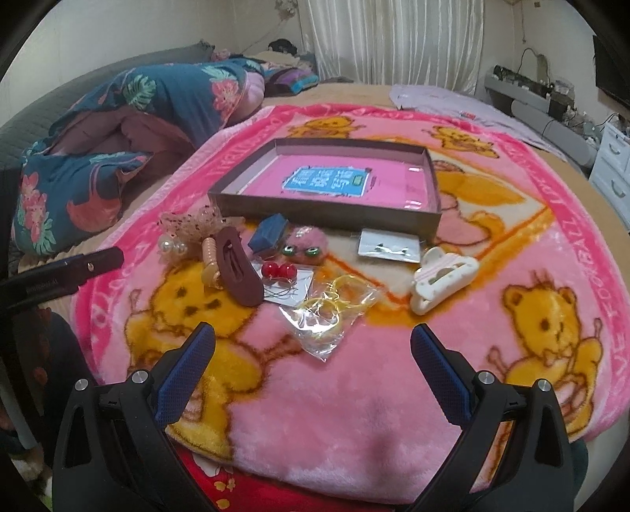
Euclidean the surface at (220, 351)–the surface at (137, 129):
65 centimetres.
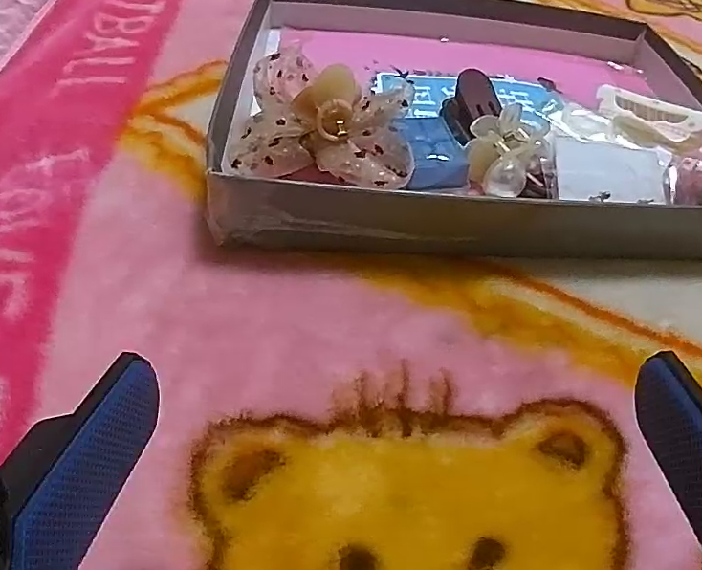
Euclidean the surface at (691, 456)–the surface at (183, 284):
20 centimetres.
